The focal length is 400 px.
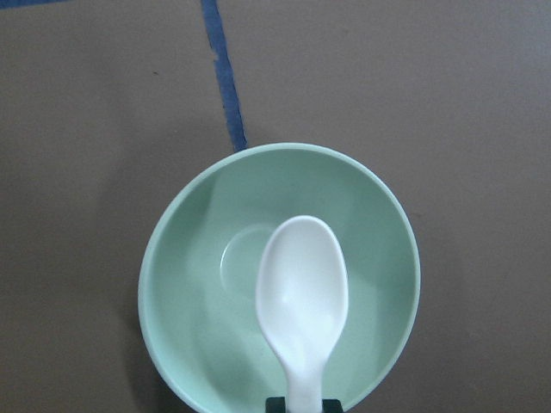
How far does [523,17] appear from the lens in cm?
27.7

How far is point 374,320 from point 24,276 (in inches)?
7.37

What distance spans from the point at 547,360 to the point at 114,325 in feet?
0.983

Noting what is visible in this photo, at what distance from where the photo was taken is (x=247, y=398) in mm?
208

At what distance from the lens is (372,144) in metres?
0.253

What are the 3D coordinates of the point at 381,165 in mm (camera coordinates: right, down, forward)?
(67, -28, 255)

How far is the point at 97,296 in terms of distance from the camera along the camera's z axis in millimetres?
217

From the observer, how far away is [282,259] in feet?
0.531

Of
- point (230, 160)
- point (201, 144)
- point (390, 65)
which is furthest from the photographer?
point (390, 65)

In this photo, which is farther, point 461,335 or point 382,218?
point 461,335

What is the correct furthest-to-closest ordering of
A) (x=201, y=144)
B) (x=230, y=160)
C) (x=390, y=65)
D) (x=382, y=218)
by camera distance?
(x=390, y=65) → (x=201, y=144) → (x=382, y=218) → (x=230, y=160)

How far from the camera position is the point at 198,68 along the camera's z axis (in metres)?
0.226

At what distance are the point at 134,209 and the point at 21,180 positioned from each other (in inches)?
2.28

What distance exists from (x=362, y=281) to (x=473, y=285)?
0.099m

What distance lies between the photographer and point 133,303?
0.222m

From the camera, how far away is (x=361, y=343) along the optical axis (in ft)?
0.713

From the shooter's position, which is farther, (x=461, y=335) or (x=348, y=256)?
(x=461, y=335)

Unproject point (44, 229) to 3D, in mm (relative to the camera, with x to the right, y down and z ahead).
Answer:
(-122, 11, 210)

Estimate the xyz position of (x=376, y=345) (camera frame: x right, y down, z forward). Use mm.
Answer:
(53, 72, 212)

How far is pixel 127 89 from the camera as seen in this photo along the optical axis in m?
0.218

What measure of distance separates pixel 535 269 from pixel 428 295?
8.8 centimetres

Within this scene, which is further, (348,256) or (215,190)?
(348,256)

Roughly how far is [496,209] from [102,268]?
0.838 feet
